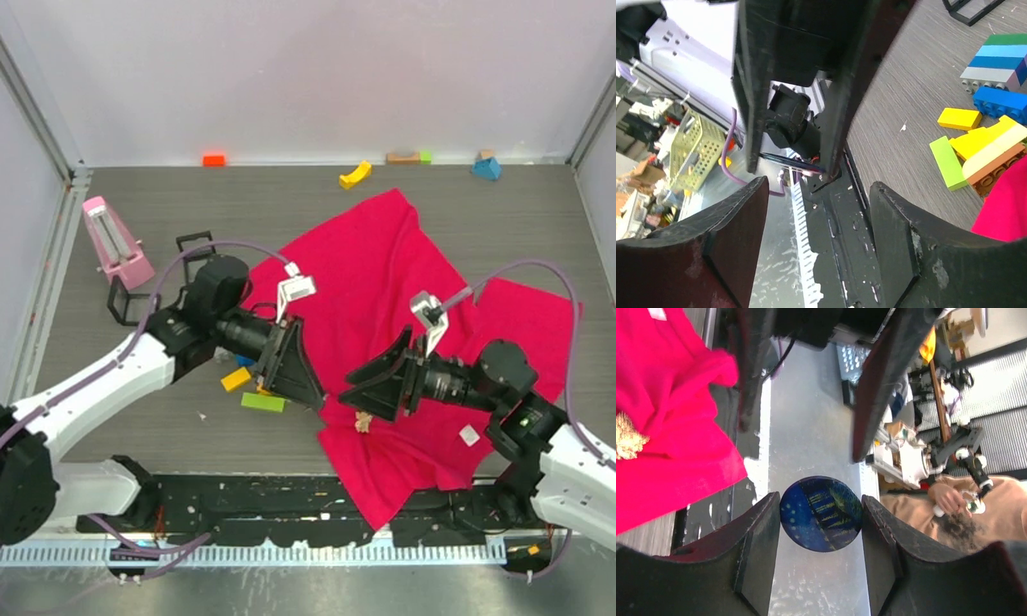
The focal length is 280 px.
Which one is closer up, the brooch near 618,436 or the dark blue disc near 821,516?
the dark blue disc
What's the camera depth reading for the spot at 755,575?
9 centimeters
Quick one: the spot at 820,379 nearer the lens than the spot at 674,476? Return a boolean.
false
I'm trying to figure out if the spot at 786,326 or the spot at 695,454 is closer to the camera. Which?
the spot at 786,326
The spot at 1024,322: more than 600 centimeters from the lens or not? Return a boolean.
false
How far are the spot at 674,476 and the dark blue disc near 821,516 from each other?
23 centimeters
